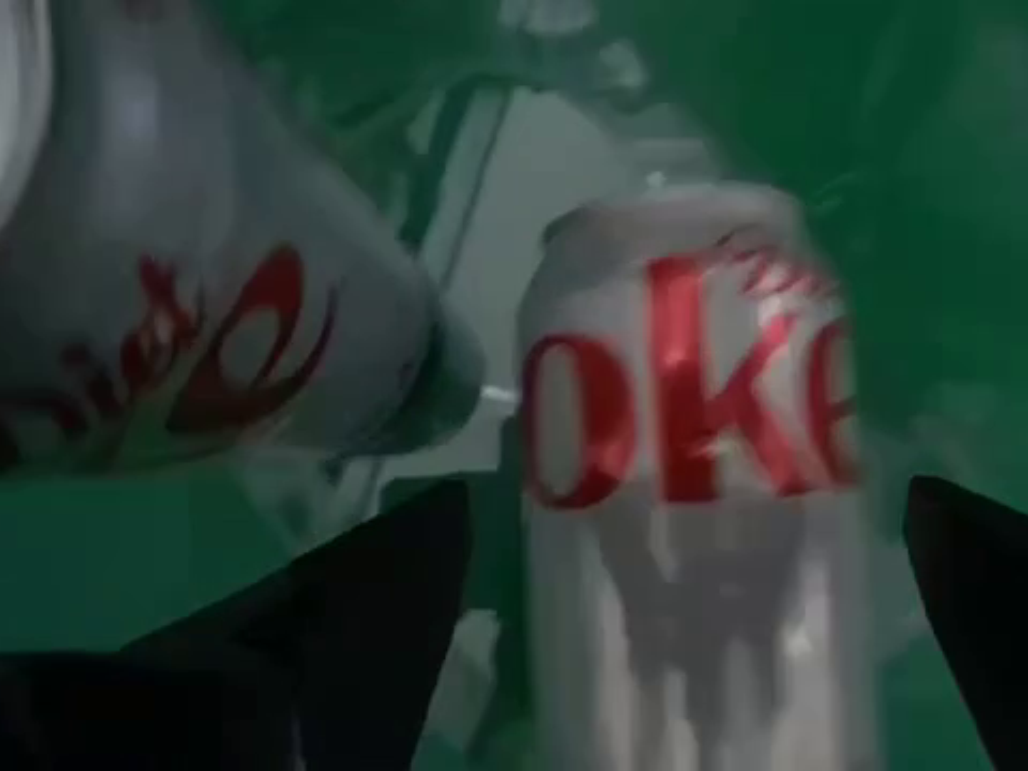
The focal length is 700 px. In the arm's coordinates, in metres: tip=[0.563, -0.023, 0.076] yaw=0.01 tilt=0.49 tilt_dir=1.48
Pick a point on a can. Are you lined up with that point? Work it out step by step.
Can: pixel (692, 463)
Spot straight below the gripper: (672, 506)
Error right in the image ≈ 0.003 m
Error up in the image ≈ 0.007 m
Image right, in the arm's axes = (cos(yaw), sin(yaw)) = (cos(0.01), sin(0.01)) = (1.000, 0.010)
Image up, in the arm's axes = (-sin(yaw), cos(yaw)) = (-0.010, 1.000)
Move = error right · image right + error up · image up = 0.003 · (1.000, 0.010) + 0.007 · (-0.010, 1.000) = (0.003, 0.007) m
New position = tip + move = (0.563, -0.023) + (0.003, 0.007) = (0.566, -0.016) m
Length of the move = √(0.003² + 0.007²) = 0.008 m
Lined up (within 0.02 m)? 0.008 < 0.02, so yes
